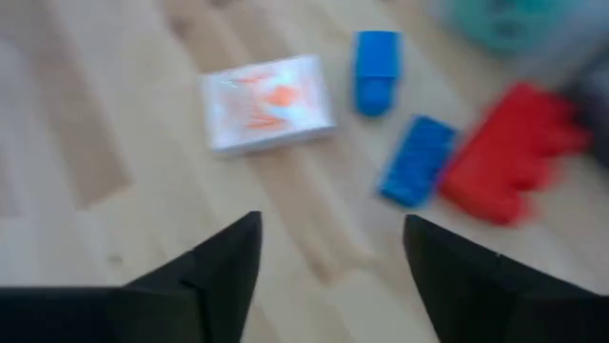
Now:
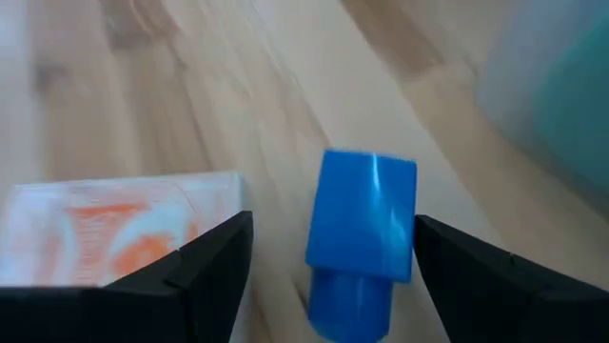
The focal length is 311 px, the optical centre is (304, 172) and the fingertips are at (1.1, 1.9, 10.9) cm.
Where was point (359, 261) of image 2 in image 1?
[379, 72]
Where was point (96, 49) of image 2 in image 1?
[202, 8]
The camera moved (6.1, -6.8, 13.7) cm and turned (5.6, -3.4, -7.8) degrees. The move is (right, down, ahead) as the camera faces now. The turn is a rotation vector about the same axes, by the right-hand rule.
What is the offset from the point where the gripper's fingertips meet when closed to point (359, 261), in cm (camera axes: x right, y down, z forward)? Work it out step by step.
In image 1: (379, 72)
Lens distortion: small
Corrected for the turn = (379, 72) rotated by (-5.6, 3.4, 7.8) degrees = (408, 115)
Parallax in y = 115 - 261 = -146 px
Pixels from centre = 115 - 172 = -57 px
Depth = (focal length * move down - pixels from centre * move ahead) / parallax = (311 * (-6.8) - (-57) * 13.7) / (-146) = (-2114.8 - (-780.9)) / (-146) = -1333.9 / (-146) = 9.1 cm
Right of the camera = (x - centre x) * depth / focal length = (359 - 304) * 9.1 / 311 = 1.6 cm
Down from the camera = (y - centre y) * depth / focal length = (261 - 172) * 9.1 / 311 = 2.6 cm
Offset = (right, down, depth) - fingertips = (1.6, 2.6, 9.1) - (1.1, 1.9, 10.9) = (0.5, 0.7, -1.8) cm
Between the fingers? yes
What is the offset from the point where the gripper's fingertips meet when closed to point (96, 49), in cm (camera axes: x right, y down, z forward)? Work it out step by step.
In image 1: (202, 8)
Lens distortion: small
Corrected for the turn = (202, 8) rotated by (-5.6, 3.4, 7.8) degrees = (246, 37)
Parallax in x = 246 - 96 = 150 px
Pixels from centre = 246 - 304 = -58 px
Depth = (focal length * move right - pixels from centre * move ahead) / parallax = (311 * 6.1 - (-58) * 13.7) / 150 = (1897.1 - (-794.6)) / 150 = 2691.7 / 150 = 17.9 cm
Right of the camera ~ -12.1 cm
Down from the camera ~ -7.3 cm
Offset = (right, down, depth) - fingertips = (-12.1, -7.3, 17.9) - (1.1, 1.9, 10.9) = (-13.2, -9.2, 7.0) cm
Between the fingers? no
